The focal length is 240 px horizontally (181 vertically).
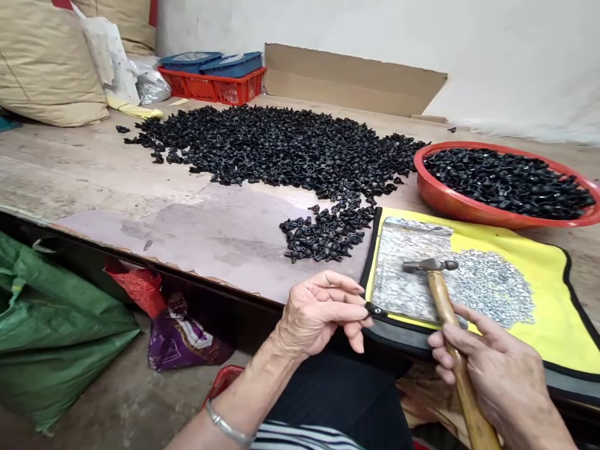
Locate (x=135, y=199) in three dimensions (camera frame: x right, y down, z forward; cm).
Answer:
(-32.3, -6.7, 44.2)

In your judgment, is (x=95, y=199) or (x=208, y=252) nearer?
(x=208, y=252)

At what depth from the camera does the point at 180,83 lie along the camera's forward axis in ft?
2.60

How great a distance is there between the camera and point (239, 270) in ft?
1.17

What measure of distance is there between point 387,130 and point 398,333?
74.4 centimetres

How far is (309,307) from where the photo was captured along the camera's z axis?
24.0cm

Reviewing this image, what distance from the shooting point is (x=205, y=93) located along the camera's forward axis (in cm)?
80.3

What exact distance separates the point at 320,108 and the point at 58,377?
1.44 metres

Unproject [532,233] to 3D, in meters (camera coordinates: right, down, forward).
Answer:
(0.442, 0.021, 0.509)

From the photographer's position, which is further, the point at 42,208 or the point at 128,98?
the point at 128,98

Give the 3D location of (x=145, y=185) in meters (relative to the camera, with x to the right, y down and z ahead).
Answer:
(-0.324, -0.109, 0.474)

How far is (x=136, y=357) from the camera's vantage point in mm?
812

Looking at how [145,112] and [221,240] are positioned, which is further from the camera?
[145,112]

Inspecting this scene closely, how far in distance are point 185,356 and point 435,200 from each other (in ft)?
2.90

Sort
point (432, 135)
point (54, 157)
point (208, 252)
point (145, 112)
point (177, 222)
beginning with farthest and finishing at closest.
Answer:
1. point (432, 135)
2. point (145, 112)
3. point (54, 157)
4. point (177, 222)
5. point (208, 252)

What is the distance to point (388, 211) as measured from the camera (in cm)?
47.8

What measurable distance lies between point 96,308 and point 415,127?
1.30 metres

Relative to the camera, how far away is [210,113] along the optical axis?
0.73m

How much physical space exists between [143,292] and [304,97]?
99.5 centimetres

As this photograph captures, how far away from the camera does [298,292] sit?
26.8 centimetres

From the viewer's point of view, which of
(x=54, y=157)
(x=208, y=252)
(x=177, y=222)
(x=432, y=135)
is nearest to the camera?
(x=208, y=252)

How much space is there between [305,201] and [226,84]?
2.183 ft

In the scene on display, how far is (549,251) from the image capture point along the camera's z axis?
1.403ft
